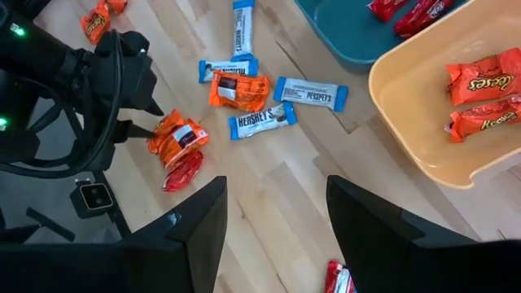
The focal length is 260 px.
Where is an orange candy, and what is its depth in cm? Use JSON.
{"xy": [239, 92], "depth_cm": 36.9}
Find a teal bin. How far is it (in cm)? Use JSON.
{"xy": [359, 37], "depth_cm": 33.6}
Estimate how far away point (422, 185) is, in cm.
30.5
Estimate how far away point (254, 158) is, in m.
0.372
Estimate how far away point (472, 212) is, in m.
0.288
